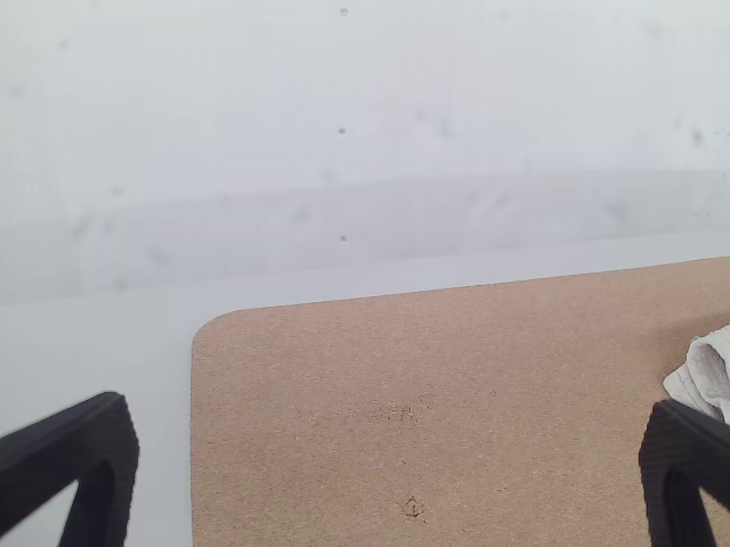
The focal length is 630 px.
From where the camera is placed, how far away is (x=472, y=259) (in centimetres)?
51.8

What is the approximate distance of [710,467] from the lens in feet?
0.242

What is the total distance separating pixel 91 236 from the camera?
0.718m

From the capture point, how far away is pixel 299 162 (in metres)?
0.739

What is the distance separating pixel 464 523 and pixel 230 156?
0.541m

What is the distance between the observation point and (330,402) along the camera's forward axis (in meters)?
0.381

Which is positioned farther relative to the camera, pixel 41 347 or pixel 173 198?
pixel 173 198

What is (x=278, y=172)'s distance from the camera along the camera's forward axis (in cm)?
74.0

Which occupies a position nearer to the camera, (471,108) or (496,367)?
(496,367)

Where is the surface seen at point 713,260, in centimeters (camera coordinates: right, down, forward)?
(30.6, -2.3, 53.0)

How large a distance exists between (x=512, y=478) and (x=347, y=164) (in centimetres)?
50.6

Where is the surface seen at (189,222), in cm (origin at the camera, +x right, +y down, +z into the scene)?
(-25.3, -7.7, 74.5)

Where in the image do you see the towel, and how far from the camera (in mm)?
(707, 369), 369 mm

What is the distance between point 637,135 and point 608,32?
166 millimetres

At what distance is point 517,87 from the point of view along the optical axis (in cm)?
74.8

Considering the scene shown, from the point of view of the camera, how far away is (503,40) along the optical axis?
71.0 centimetres

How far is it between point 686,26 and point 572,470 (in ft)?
2.311

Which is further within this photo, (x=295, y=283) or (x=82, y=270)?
(x=82, y=270)
